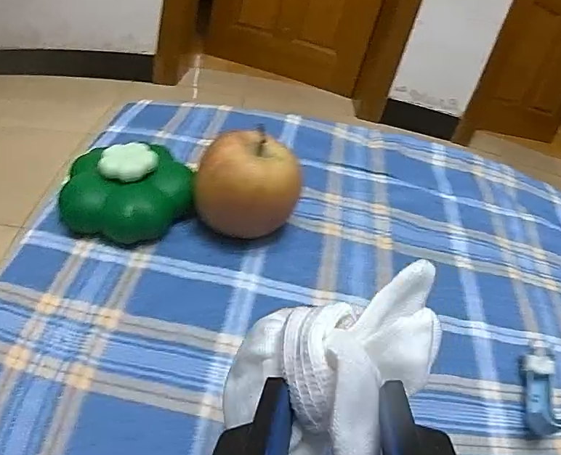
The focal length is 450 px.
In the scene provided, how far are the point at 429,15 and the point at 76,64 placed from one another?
4.828 feet

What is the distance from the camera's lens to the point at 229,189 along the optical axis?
25.6 centimetres

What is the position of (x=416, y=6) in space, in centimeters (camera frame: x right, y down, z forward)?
(50.0, -88.2, 154.6)

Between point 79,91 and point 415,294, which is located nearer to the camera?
point 415,294

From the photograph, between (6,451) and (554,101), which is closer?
(6,451)

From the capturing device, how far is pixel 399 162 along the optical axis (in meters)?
0.41

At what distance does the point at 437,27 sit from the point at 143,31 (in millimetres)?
1173

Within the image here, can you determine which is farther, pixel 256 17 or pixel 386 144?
pixel 256 17

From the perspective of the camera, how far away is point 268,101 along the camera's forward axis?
71.62 inches

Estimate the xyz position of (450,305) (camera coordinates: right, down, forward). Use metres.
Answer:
(0.111, 0.050, 0.275)

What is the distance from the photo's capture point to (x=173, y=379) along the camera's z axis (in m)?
0.20

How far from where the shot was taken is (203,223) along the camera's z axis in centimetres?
29.3

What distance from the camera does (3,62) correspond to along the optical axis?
1680 millimetres

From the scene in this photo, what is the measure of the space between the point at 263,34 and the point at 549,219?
1.87 m

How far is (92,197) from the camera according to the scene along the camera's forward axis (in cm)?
25.8

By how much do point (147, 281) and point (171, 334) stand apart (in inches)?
1.56

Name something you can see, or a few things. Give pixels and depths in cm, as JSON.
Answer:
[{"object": "blue plaid table", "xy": [128, 342], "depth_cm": 21.1}, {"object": "green flower-shaped box", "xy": [126, 194], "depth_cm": 26.2}]

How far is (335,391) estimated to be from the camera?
108 mm
